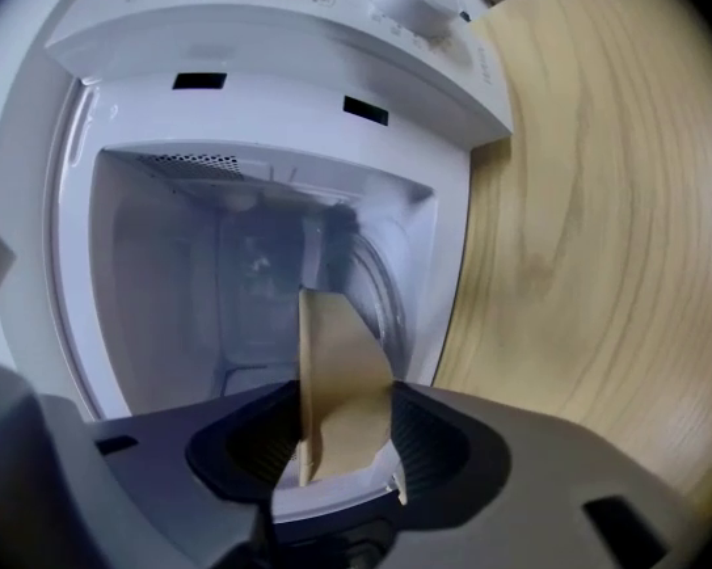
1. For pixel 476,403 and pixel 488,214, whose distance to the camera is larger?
Pixel 488,214 lies farther out.
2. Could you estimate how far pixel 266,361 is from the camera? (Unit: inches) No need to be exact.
14 inches, roughly.
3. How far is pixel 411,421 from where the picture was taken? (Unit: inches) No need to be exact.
The depth is 3 inches.
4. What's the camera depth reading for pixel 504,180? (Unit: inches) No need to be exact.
Its depth is about 4 inches.
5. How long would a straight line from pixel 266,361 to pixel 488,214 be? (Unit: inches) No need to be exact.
About 16 inches.
